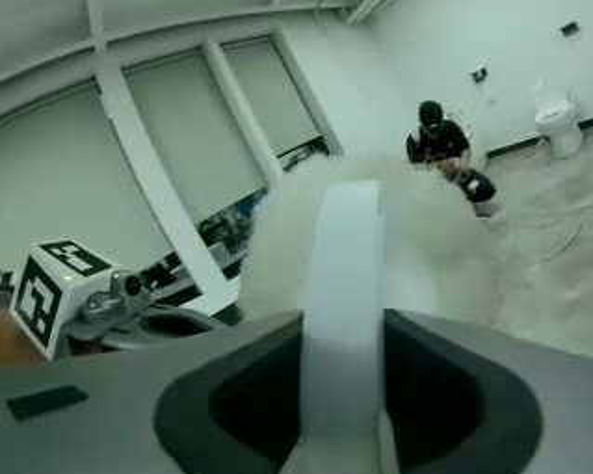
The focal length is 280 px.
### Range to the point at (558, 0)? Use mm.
1213 mm

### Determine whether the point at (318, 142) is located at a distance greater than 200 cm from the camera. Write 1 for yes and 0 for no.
1

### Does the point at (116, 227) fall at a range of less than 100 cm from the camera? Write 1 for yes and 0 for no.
0

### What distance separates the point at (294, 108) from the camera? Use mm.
2704 mm

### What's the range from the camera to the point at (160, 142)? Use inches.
87.9 in

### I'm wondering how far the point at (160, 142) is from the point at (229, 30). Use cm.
126.6 cm

